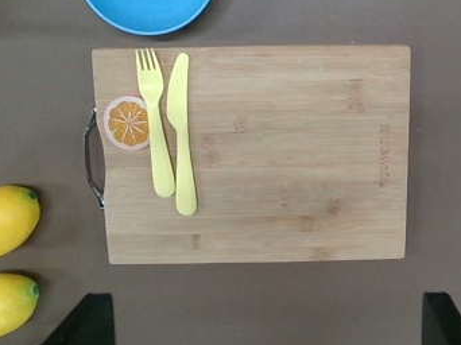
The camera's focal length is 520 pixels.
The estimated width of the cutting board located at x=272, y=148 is 32.3 cm.
